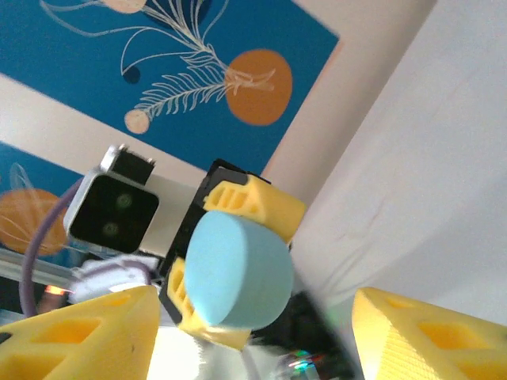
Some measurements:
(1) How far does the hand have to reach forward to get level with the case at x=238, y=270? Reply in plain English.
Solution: 2.0 cm in the pointing direction.
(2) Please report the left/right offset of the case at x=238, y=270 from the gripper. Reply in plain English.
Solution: About 0.7 cm to the left.
